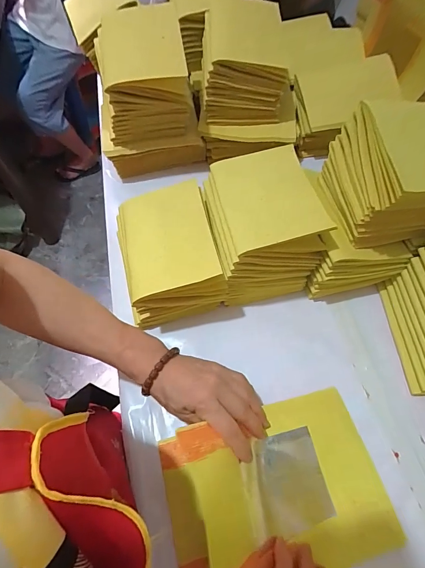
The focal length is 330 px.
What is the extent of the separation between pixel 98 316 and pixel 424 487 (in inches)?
15.66

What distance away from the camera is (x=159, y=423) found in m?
0.396

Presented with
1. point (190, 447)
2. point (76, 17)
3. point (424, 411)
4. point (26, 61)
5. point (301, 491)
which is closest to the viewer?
point (190, 447)

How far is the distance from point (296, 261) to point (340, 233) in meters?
0.066

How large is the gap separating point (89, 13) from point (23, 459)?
75.8 centimetres

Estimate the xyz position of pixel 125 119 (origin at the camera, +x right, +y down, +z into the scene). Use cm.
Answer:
(-13.2, -24.7, 49.4)

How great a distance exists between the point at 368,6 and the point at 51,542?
995mm

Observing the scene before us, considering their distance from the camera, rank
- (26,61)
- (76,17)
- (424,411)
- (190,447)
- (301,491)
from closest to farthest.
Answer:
(190,447)
(301,491)
(424,411)
(76,17)
(26,61)

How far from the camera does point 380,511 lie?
0.342 meters

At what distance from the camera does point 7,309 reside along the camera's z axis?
31.1 cm

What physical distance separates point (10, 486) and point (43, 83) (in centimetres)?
169.9

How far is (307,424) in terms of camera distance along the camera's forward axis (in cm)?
37.5

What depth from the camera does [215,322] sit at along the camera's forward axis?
1.495ft

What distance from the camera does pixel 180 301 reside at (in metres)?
0.396

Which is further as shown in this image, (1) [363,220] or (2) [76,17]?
(2) [76,17]

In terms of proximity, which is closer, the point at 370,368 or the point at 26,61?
the point at 370,368

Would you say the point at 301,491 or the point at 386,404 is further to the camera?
the point at 386,404

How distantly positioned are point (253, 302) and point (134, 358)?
19.6 cm

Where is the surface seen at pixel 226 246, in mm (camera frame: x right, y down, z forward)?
(17, -46, 401)

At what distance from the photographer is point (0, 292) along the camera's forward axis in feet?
0.988

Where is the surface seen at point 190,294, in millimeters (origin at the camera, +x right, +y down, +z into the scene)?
(-26, 12, 387)

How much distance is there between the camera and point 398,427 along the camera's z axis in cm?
38.6

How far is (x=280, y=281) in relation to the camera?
1.428 ft
